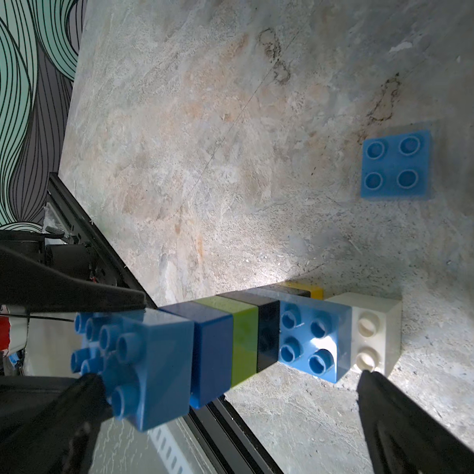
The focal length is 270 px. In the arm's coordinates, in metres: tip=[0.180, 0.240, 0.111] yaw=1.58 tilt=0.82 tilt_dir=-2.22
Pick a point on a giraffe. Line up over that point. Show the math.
Giraffe: pixel (255, 336)
Spot straight below the gripper: (296, 341)
Error right in the image ~ -0.011 m
Error up in the image ~ 0.005 m
Image right, in the arm's axes = (cos(yaw), sin(yaw)) = (cos(1.58), sin(1.58)) = (-0.009, 1.000)
Image up, in the arm's axes = (-sin(yaw), cos(yaw)) = (-1.000, -0.009)
Move = error right * image right + error up * image up = -0.011 * (-0.009, 1.000) + 0.005 * (-1.000, -0.009) = (-0.005, -0.011) m
Target = tip + move = (0.180, 0.240) + (-0.005, -0.011) = (0.175, 0.229) m
Length of the move = sqrt((-0.005)**2 + (-0.011)**2) = 0.012 m
Lined up before moving (within 0.02 m)? 0.012 < 0.02, so yes
